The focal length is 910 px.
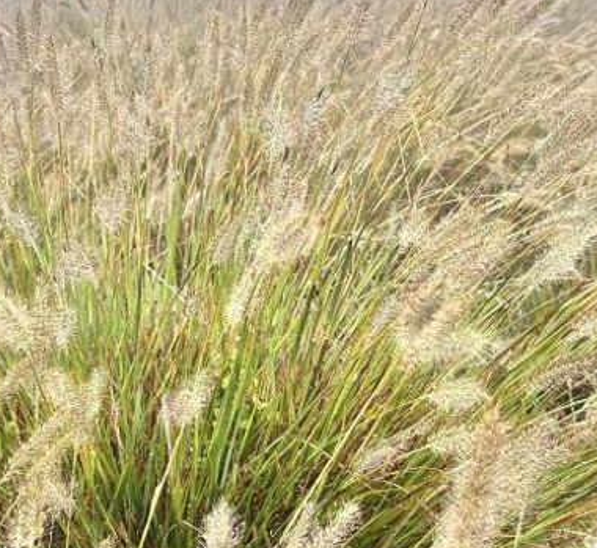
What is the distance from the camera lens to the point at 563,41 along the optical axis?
163 inches

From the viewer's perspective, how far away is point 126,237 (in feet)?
7.32

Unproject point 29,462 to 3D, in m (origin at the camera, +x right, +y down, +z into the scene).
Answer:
(-0.40, 0.28, 1.33)

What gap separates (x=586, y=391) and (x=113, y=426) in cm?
135

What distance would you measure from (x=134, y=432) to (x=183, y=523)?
201 millimetres

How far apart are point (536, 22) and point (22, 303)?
1963mm

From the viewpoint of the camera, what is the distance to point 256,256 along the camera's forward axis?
165 cm

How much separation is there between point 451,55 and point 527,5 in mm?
280

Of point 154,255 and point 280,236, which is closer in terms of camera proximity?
point 280,236

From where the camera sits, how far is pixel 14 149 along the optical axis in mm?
2228

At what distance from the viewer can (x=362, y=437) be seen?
5.65ft

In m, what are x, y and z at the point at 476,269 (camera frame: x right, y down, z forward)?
(0.30, -0.01, 1.54)

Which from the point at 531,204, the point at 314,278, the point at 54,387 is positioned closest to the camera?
the point at 54,387

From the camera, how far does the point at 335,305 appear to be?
84.4 inches

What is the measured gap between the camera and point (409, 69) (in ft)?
7.76

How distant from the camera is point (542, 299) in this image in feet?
8.02

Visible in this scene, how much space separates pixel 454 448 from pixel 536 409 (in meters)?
0.73

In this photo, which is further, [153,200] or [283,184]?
[153,200]

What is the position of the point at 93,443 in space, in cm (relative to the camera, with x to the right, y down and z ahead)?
(-36, 30, 158)

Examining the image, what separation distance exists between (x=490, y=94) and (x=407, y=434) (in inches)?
73.2

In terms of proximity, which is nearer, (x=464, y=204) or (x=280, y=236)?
(x=280, y=236)

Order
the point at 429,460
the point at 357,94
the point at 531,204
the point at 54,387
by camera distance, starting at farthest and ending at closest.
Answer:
the point at 357,94 → the point at 531,204 → the point at 429,460 → the point at 54,387

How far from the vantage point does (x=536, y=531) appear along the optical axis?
1.56 metres
